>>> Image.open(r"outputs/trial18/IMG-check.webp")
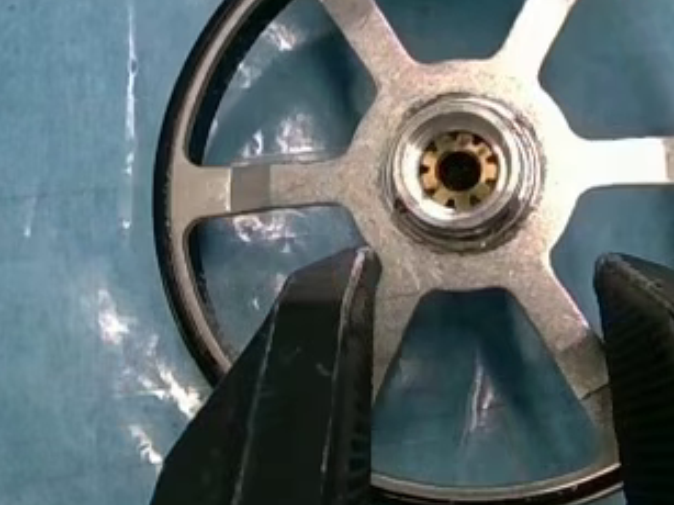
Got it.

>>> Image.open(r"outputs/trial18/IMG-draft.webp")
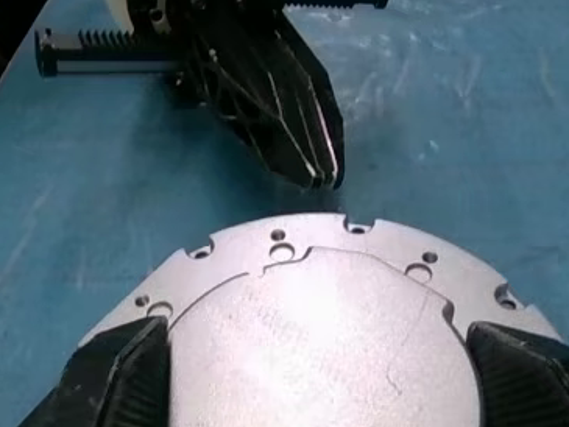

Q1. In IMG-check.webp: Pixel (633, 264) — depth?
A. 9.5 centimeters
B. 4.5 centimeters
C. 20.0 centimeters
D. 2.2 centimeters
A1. A

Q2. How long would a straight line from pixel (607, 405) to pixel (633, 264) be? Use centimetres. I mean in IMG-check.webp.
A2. 1.7 centimeters.

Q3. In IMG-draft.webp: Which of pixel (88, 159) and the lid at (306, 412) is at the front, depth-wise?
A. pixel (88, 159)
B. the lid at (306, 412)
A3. B

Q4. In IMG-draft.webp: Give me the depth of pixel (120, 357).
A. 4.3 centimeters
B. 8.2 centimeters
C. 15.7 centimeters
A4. B

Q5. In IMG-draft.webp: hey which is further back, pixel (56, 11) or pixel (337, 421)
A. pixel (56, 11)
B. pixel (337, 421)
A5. A

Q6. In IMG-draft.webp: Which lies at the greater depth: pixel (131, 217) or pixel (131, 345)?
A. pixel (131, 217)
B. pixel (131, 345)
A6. A

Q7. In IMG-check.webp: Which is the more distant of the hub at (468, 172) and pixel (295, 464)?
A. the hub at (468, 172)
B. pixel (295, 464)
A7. A

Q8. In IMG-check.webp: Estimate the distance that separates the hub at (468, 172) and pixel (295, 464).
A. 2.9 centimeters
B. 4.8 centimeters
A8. B

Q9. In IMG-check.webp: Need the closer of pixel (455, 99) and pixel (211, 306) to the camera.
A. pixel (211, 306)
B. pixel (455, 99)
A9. B

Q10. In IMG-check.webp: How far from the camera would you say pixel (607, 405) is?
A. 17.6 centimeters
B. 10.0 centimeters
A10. B

